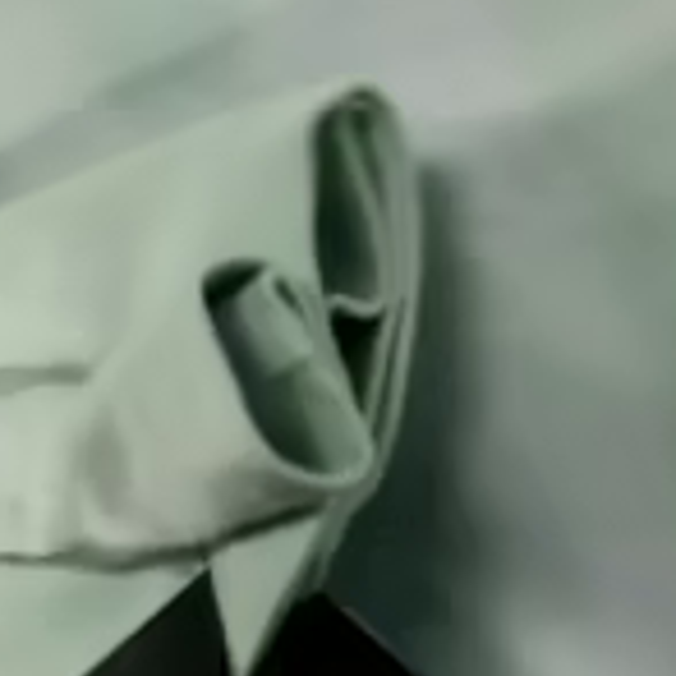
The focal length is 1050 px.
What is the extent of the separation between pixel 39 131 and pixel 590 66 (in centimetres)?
12.1

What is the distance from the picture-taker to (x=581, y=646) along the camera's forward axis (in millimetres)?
159

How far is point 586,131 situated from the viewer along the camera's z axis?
0.434ft

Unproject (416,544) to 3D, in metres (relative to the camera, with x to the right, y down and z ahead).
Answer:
(0.013, 0.034, 0.175)

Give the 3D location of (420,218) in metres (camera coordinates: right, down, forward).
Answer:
(0.012, -0.017, 0.153)

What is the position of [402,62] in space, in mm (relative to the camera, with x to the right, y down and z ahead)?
(9, -37, 146)

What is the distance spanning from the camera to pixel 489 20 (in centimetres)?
13.6

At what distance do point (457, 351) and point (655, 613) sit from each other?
0.045 metres

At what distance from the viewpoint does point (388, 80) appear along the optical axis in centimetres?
15.1

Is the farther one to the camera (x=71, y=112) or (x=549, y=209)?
(x=71, y=112)

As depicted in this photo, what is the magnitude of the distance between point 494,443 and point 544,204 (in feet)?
0.125

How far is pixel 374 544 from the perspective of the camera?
18.1 centimetres

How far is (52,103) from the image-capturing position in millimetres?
204

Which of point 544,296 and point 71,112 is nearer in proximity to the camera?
point 544,296

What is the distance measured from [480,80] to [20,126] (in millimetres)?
113

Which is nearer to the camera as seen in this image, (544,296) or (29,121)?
(544,296)

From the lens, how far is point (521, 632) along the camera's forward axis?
0.166 metres

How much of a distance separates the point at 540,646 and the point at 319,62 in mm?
95

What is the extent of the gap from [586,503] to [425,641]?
1.78 inches

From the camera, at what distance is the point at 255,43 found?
0.541 ft

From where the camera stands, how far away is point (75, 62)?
0.192 metres
